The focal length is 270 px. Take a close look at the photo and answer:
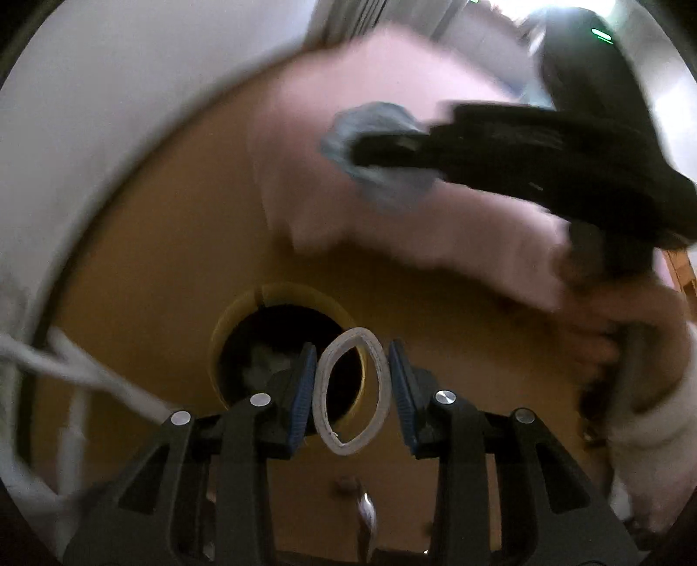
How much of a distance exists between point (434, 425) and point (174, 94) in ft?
3.636

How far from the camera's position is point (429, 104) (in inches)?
20.15

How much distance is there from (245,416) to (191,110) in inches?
46.51

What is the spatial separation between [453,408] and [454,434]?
0.040 ft

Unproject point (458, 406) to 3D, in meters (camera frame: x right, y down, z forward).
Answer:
(0.036, 0.039, 0.073)

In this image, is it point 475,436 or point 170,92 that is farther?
point 170,92

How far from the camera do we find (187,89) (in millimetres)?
673

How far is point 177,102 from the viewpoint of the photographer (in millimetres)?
667

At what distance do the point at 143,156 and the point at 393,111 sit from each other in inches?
37.06

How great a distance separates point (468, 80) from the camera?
74.9 cm

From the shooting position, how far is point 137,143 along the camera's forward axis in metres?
0.593

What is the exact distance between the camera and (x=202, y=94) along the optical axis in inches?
30.68

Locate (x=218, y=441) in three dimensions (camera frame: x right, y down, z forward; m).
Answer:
(-0.039, 0.048, 0.064)

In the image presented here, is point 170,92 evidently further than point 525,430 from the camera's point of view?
Yes

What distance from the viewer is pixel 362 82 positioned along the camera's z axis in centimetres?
47.3

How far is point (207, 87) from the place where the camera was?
777 millimetres
